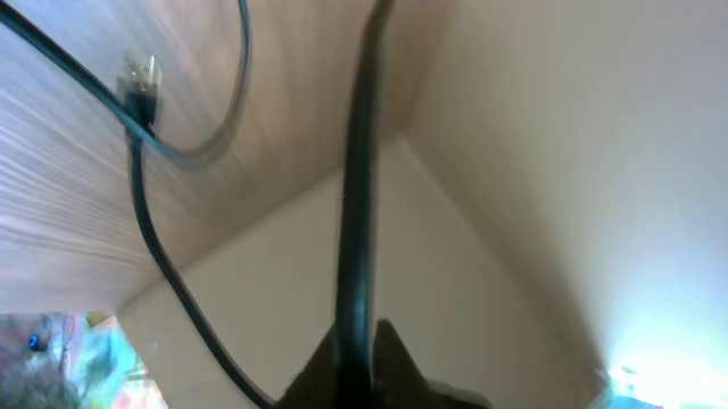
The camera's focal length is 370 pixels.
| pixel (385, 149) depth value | 94.5 cm. |
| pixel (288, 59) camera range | 43.8 cm. |
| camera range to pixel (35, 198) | 37.4 cm. |
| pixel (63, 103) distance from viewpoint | 30.4 cm. |
